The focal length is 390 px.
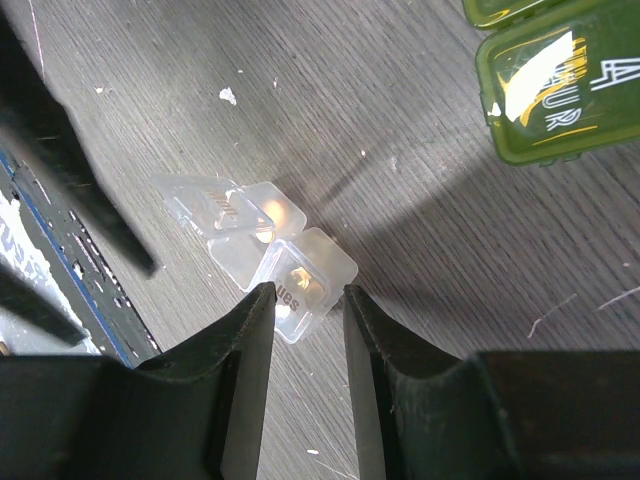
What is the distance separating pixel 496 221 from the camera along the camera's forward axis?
11.5 cm

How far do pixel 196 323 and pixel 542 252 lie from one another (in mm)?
195

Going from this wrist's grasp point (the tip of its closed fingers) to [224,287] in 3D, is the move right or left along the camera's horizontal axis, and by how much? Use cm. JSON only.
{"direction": "left", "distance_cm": 4.6}

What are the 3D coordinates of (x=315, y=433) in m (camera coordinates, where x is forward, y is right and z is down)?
(0.205, 0.000, 0.099)

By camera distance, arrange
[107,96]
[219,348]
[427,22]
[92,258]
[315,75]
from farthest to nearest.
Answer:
[92,258], [107,96], [315,75], [427,22], [219,348]

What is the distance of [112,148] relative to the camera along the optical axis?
9.17 inches

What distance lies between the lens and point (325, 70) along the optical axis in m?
0.132

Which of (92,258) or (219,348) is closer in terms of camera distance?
(219,348)

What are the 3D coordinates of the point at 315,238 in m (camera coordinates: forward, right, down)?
(0.151, 0.000, -0.002)

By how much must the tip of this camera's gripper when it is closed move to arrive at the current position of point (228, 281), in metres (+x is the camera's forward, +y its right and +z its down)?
(0.057, -0.043, 0.002)

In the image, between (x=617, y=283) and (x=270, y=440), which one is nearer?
(x=617, y=283)

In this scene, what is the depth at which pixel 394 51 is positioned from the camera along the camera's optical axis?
0.382ft

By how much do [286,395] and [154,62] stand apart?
0.179 metres

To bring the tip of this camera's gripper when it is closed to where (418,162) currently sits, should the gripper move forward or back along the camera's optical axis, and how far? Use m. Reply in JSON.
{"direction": "back", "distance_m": 0.026}

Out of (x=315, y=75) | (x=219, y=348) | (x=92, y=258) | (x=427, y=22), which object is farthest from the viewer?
(x=92, y=258)

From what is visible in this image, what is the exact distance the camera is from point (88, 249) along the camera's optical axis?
0.999ft

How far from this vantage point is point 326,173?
146 mm

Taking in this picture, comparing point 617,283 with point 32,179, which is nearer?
point 617,283

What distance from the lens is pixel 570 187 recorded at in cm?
10.1

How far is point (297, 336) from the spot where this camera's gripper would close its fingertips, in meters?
0.018

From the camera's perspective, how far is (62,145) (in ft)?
0.330

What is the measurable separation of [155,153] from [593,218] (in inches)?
7.67

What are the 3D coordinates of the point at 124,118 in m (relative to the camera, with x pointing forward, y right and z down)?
(0.215, -0.105, -0.069)

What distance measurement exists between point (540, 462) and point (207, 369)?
0.055 m

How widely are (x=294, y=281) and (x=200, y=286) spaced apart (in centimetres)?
10.1

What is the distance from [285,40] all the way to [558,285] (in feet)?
0.389

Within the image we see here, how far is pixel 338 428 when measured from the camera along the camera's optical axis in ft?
0.630
